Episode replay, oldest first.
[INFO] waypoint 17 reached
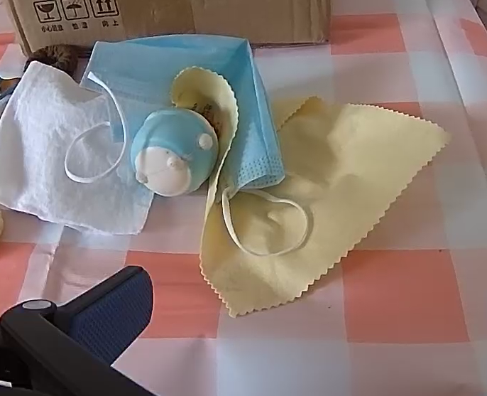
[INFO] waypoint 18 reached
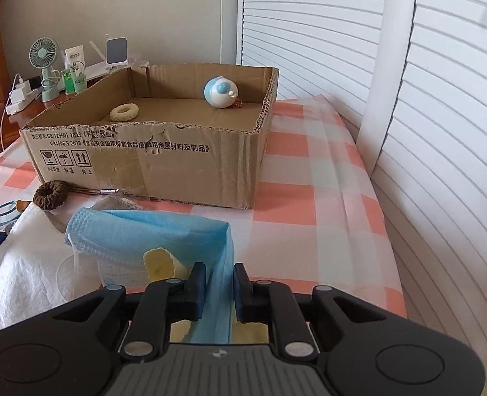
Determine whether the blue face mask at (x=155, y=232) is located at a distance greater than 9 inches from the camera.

no

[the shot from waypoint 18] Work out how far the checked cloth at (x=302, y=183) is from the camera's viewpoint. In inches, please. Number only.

10.8

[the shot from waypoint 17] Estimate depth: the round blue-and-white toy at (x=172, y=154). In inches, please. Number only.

10.5

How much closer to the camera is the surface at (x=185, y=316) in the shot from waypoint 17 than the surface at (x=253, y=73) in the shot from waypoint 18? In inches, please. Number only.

5.7

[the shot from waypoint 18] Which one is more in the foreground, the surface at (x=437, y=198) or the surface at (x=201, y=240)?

surface at (x=201, y=240)

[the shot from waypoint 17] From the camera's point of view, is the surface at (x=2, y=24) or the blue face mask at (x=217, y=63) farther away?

surface at (x=2, y=24)

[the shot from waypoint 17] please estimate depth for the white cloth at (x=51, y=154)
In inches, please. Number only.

11.4

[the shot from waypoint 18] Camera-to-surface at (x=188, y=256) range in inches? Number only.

5.0

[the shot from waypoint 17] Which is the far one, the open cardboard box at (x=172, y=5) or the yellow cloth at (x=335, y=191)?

open cardboard box

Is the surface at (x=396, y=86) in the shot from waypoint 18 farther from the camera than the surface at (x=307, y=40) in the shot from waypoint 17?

no

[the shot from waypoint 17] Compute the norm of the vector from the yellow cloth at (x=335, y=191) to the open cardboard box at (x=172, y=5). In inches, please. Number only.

7.2

